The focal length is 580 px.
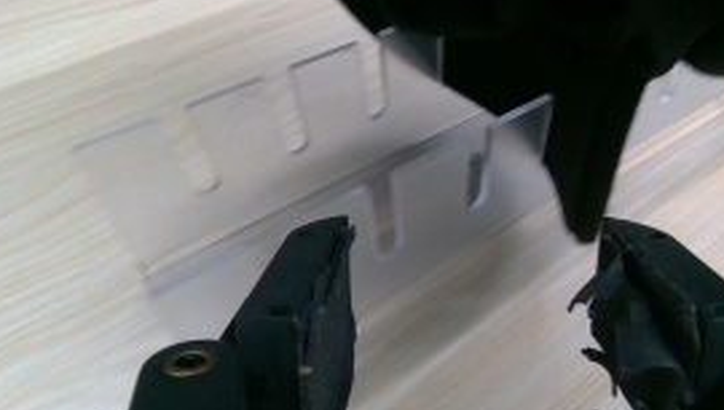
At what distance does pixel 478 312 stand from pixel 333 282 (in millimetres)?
148

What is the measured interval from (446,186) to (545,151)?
4.6 cm

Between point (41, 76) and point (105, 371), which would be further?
point (41, 76)

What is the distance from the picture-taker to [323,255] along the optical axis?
0.09 m

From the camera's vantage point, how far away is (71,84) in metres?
0.33

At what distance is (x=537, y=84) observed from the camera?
0.21 metres

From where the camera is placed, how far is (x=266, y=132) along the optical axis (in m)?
0.23

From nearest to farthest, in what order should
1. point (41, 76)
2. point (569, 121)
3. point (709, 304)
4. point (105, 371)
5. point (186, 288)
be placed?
1. point (709, 304)
2. point (186, 288)
3. point (569, 121)
4. point (105, 371)
5. point (41, 76)

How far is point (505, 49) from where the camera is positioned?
0.705 ft

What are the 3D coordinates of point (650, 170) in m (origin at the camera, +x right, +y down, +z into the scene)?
(0.141, -0.017, 0.272)

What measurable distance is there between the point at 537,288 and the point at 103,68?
259mm

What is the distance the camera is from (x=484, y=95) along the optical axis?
0.24m

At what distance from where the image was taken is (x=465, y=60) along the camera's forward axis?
0.779ft

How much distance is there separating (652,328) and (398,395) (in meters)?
0.14

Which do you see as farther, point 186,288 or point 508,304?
point 508,304

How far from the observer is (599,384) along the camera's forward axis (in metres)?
0.20

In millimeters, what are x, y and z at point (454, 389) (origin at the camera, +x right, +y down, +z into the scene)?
(34, 67, 204)
